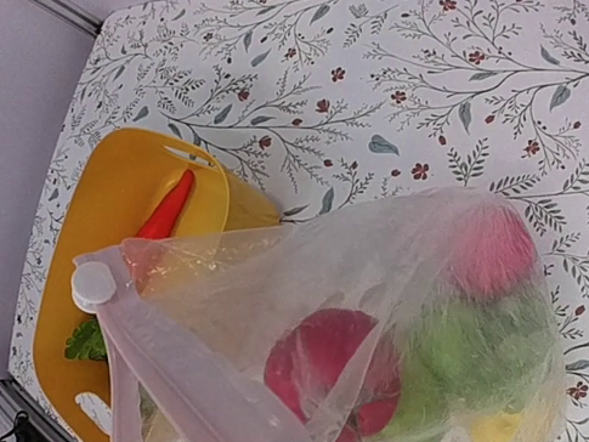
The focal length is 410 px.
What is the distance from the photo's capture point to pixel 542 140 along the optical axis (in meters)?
0.322

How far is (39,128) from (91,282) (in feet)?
2.318

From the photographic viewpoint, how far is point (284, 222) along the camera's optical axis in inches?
16.38

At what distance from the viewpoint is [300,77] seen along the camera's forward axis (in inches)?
17.44

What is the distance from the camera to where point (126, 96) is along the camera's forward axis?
575 mm

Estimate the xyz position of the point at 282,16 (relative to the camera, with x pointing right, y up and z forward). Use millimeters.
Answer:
(-14, 254, 473)

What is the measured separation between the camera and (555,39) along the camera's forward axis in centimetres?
32.7

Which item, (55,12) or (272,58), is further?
(55,12)

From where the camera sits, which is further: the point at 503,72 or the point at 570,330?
the point at 503,72

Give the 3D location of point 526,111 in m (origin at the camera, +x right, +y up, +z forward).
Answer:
(0.213, 0.103, 0.332)

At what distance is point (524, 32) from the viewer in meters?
0.343

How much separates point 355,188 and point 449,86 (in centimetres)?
13.8

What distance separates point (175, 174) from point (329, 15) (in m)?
0.262

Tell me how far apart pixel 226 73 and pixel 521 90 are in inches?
13.39

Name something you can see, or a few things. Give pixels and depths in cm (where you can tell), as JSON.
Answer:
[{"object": "white slider", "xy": [91, 284], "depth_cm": 11.7}, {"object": "zip-top bag", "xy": [383, 266]}, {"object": "zipper", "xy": [194, 394]}]

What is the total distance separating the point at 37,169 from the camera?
670 mm

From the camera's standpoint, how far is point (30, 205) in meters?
0.670
